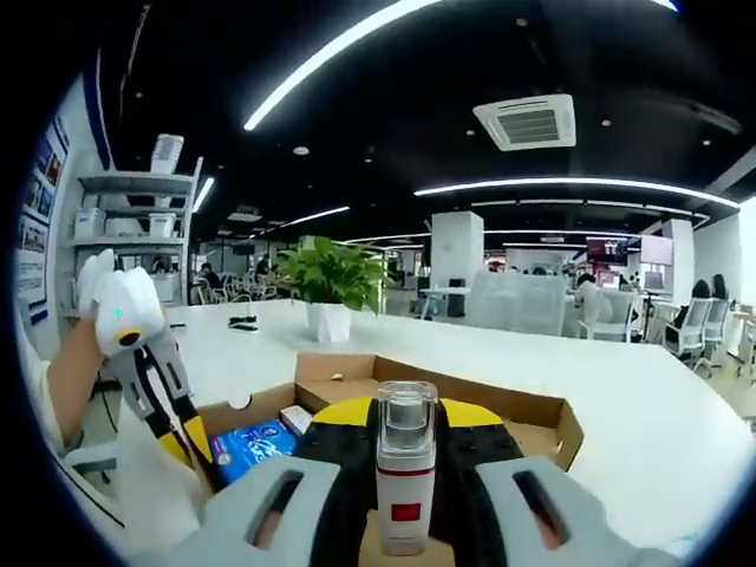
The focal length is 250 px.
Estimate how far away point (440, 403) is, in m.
0.104
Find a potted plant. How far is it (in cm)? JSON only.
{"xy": [325, 278], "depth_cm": 70.0}
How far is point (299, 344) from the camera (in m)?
0.719
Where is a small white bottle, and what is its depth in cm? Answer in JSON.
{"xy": [404, 502], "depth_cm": 9.0}
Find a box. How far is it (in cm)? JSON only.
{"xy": [520, 414], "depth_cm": 25.3}
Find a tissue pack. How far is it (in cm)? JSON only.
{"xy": [251, 443], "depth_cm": 17.8}
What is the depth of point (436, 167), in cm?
333.9
